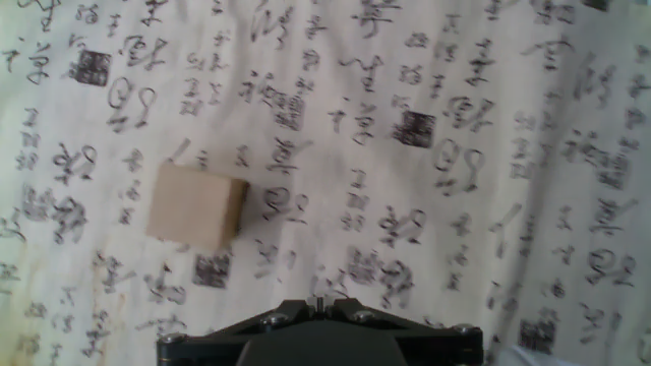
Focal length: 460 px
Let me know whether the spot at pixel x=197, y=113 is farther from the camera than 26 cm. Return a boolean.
true

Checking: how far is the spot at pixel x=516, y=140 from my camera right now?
41.3 cm from the camera.

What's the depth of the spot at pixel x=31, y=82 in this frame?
Depth: 42.5 cm.

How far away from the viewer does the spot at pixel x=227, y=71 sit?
About 42.2 cm.

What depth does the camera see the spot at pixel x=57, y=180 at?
42.6 cm from the camera.

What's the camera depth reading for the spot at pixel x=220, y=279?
Roughly 42.2 cm.

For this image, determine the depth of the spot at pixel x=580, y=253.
Estimated at 41.6 cm.

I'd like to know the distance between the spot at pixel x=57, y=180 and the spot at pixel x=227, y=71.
Best guess: 18.6 cm.

